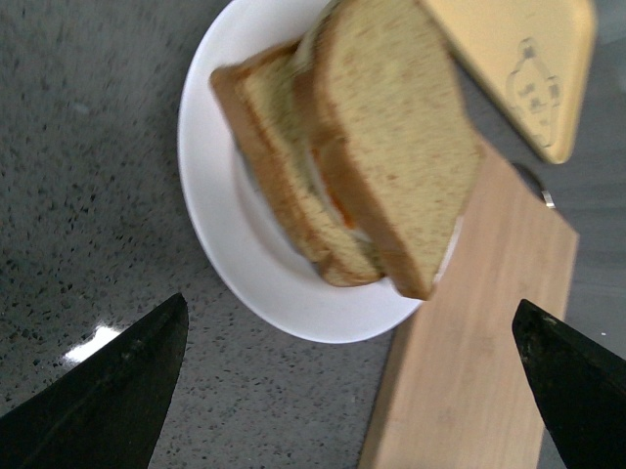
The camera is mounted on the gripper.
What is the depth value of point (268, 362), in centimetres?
21.5cm
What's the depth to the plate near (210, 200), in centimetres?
16.8cm
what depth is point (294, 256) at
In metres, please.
0.215m
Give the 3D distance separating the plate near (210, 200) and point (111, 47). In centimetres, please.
8.2cm
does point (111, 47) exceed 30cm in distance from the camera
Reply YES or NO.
NO
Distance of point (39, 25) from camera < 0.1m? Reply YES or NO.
NO
